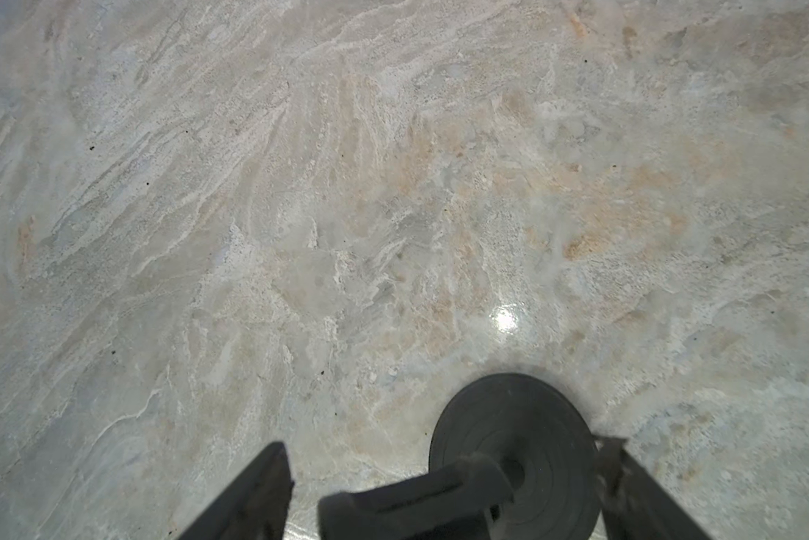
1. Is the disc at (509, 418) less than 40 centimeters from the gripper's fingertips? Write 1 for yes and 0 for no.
1
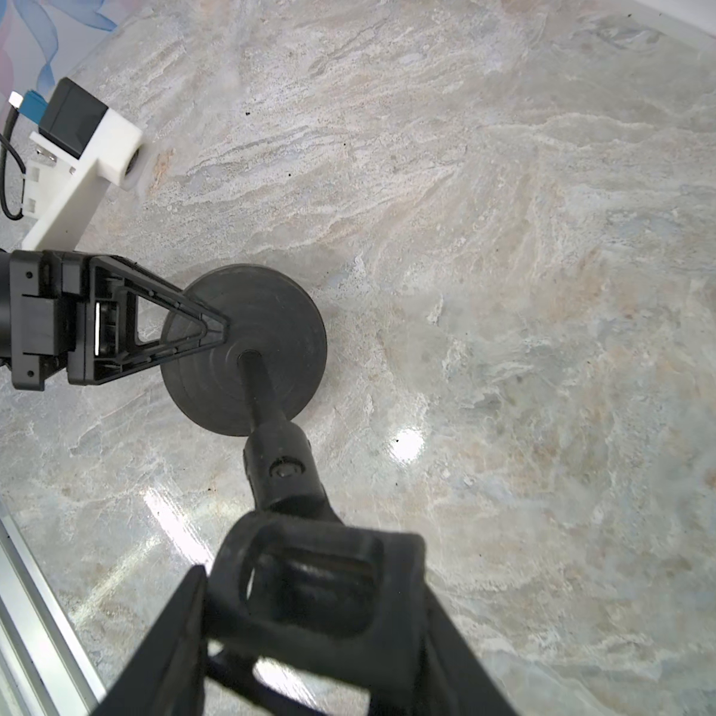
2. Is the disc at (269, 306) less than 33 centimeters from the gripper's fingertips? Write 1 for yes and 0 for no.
1
